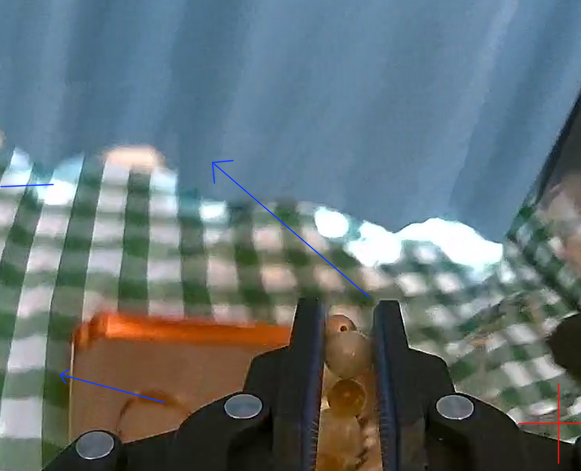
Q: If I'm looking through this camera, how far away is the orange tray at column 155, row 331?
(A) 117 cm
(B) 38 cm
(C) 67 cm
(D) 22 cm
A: B
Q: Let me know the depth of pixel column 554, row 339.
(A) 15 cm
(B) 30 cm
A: A
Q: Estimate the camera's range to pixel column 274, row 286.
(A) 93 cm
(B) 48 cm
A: B
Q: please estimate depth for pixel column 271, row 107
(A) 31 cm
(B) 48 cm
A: B
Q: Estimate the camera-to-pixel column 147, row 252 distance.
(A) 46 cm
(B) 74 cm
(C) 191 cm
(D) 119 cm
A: A
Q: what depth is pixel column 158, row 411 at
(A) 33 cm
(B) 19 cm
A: A
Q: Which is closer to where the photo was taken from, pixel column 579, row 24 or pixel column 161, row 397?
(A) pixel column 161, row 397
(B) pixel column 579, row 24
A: A
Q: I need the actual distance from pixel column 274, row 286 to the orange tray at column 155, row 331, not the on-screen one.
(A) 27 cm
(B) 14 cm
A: B
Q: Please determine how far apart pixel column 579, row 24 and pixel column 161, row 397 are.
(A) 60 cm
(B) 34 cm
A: A
